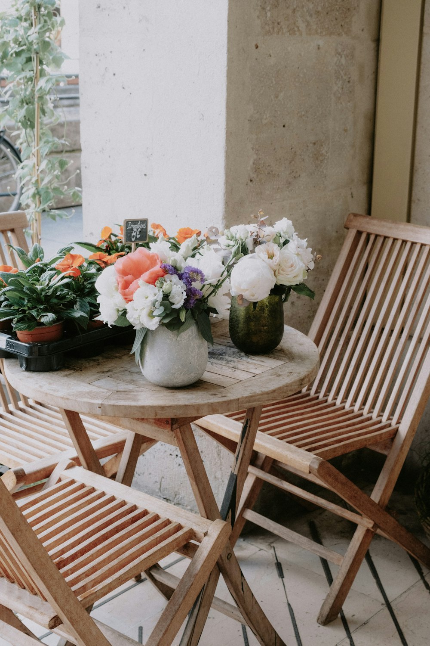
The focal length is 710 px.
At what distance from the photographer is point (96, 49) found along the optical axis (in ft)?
9.42

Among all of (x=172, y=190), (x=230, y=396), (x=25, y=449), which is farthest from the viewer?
(x=172, y=190)

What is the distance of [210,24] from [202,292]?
1.21 m

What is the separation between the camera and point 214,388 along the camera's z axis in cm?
174

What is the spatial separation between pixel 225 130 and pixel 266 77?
291 mm

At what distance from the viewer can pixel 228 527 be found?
1.78m

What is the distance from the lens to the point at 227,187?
2561 mm

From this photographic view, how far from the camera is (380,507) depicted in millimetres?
2367

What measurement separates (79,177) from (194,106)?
17.2 feet

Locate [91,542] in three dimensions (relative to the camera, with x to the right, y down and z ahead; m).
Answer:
(-0.30, 0.54, 1.74)

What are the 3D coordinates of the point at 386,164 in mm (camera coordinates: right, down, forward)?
(749, -691, 3113)

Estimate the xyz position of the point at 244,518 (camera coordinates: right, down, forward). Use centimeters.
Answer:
(11, 71, 259)

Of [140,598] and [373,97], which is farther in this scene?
[373,97]

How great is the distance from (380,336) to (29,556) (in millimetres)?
2184

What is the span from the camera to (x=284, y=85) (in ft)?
8.84

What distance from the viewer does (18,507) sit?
1.38m

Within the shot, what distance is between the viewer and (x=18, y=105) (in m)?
3.96

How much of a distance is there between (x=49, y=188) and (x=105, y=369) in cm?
242

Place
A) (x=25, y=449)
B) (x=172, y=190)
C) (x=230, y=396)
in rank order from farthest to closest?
(x=172, y=190)
(x=25, y=449)
(x=230, y=396)

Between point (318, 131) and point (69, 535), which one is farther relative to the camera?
point (318, 131)

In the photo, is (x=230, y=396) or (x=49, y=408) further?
(x=49, y=408)

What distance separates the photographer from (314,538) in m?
2.87

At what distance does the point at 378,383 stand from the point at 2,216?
1507 millimetres
